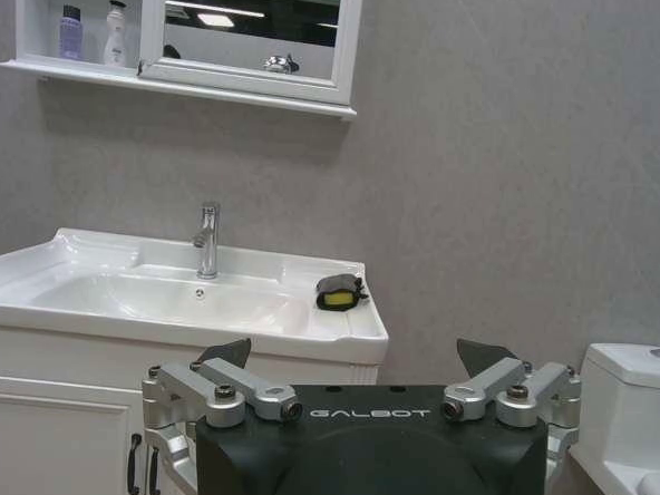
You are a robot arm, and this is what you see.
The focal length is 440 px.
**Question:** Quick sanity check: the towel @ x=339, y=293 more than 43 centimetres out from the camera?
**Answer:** Yes

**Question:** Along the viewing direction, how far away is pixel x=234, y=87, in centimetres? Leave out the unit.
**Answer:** 79.2

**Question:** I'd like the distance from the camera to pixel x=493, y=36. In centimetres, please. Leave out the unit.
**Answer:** 86.9

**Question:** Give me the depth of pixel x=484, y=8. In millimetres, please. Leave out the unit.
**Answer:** 856

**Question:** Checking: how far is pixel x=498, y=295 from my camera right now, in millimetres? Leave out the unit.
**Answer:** 1018

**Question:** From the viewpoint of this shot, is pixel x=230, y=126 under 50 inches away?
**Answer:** Yes

